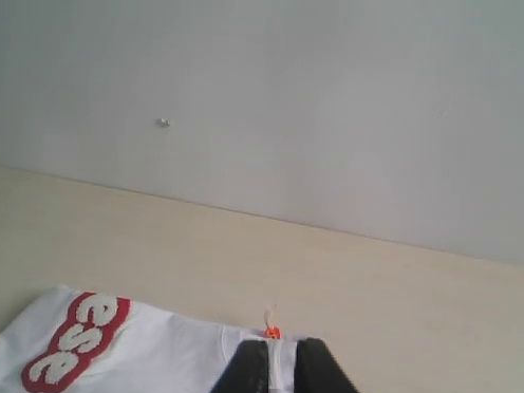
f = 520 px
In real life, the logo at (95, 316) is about 119 mm long.
